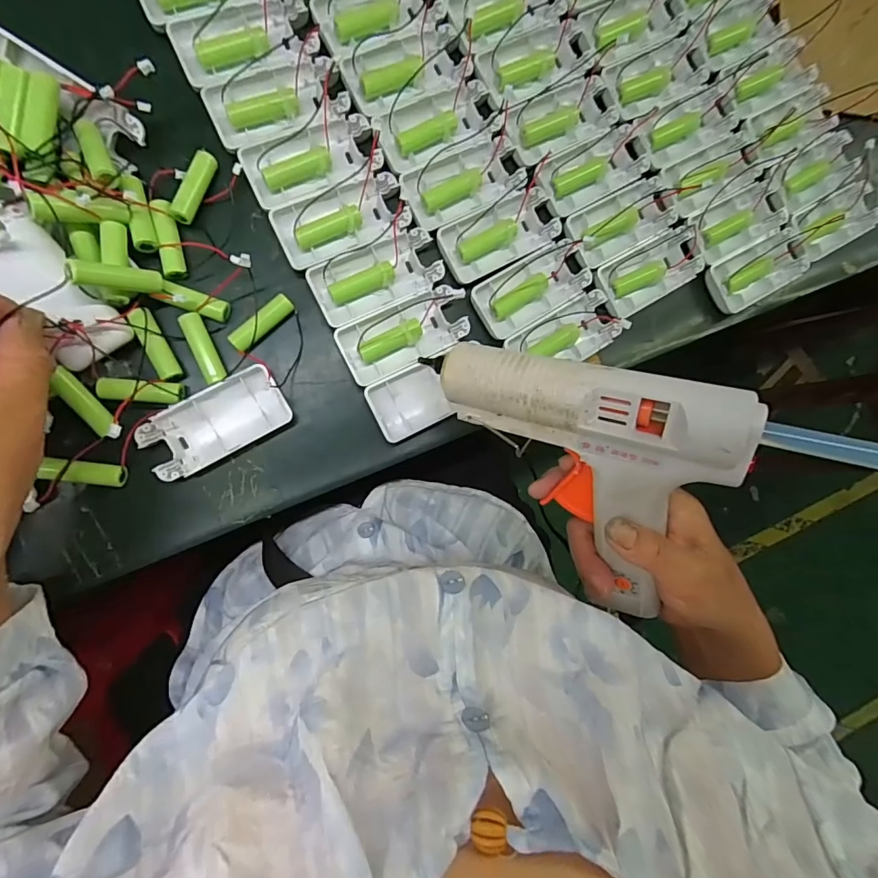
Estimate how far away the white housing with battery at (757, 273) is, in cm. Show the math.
Endpoints: (711, 296), (803, 250)
True span: about 8.6 cm
Span in pixels = sqrt((803 - 711)^2 + (296 - 250)^2) = 103 px
Focal length: about 450 px
Distance from the camera = focal length * true span / span in pixels = 450 * 8.6 / 103 = 37.6 cm
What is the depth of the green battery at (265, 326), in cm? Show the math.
Endpoints: (233, 347), (290, 300)
True span: about 5.2 cm
Span in pixels = sqrt((290 - 233)^2 + (347 - 300)^2) = 74 px
Distance from the camera = focal length * true span / span in pixels = 450 * 5.2 / 74 = 31.6 cm
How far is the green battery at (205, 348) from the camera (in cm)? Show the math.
Endpoints: (186, 312), (219, 382)
True span: about 5.3 cm
Span in pixels = sqrt((219 - 186)^2 + (382 - 312)^2) = 77 px
Distance from the camera = focal length * true span / span in pixels = 450 * 5.3 / 77 = 31.0 cm
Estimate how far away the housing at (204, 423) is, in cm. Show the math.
Endpoints: (152, 471), (286, 400)
True span: about 10.4 cm
Span in pixels = sqrt((286 - 152)^2 + (471 - 400)^2) = 152 px
Distance from the camera = focal length * true span / span in pixels = 450 * 10.4 / 152 = 30.8 cm
